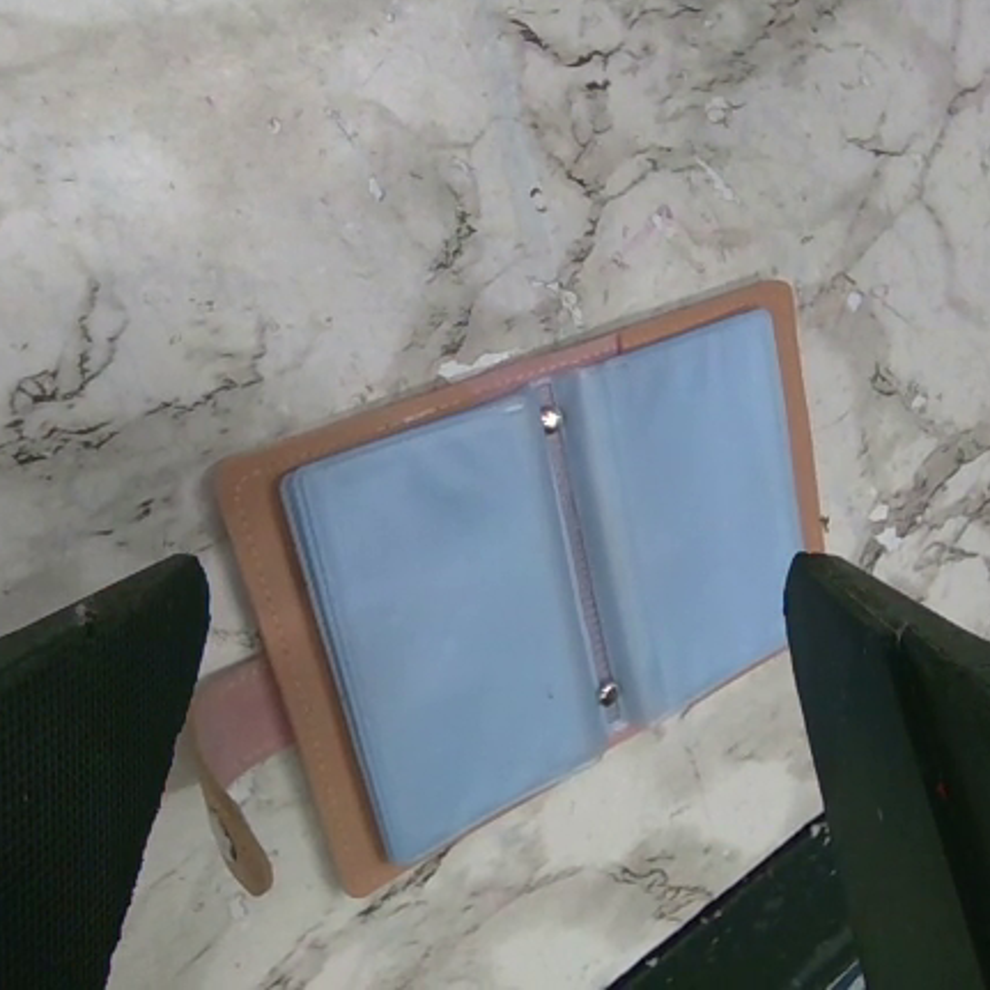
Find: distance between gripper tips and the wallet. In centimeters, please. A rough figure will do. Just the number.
8
